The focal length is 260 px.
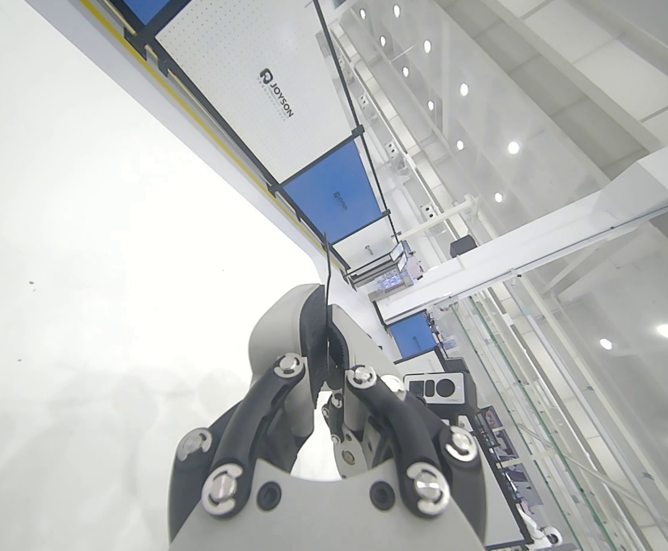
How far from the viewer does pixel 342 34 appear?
5021mm

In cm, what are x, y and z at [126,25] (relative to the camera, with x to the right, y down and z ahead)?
(-95.9, -113.7, 124.7)

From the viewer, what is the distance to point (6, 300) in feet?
0.450

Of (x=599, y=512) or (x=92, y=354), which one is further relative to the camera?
(x=599, y=512)

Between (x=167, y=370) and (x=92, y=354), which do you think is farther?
(x=167, y=370)

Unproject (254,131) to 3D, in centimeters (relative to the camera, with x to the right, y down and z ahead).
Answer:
(-51.5, -90.5, 171.4)

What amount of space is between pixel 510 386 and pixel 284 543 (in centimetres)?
550.0

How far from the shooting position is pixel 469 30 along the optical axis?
380.8cm

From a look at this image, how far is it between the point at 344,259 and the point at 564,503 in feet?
16.080

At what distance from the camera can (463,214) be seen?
15.007ft

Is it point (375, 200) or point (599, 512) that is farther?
point (599, 512)

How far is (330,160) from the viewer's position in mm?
2027

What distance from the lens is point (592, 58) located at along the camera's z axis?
2.799 metres

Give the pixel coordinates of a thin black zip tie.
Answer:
(328,261)

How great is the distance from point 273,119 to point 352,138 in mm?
568

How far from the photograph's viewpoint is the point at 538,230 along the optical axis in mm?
2902

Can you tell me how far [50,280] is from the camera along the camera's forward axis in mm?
160

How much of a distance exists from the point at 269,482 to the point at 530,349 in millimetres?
5482
